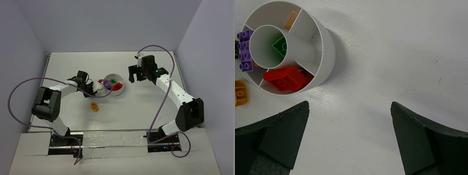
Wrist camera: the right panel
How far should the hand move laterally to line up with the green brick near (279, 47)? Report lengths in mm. left: 121 mm
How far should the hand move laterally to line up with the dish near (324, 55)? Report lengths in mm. left: 42 mm
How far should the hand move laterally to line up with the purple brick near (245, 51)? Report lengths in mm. left: 169 mm
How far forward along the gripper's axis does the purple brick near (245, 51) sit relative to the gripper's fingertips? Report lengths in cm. 10.4 cm
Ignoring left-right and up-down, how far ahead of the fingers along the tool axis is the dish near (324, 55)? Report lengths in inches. 3.8 in
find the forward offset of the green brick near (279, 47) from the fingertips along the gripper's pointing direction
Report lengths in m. 0.120 m
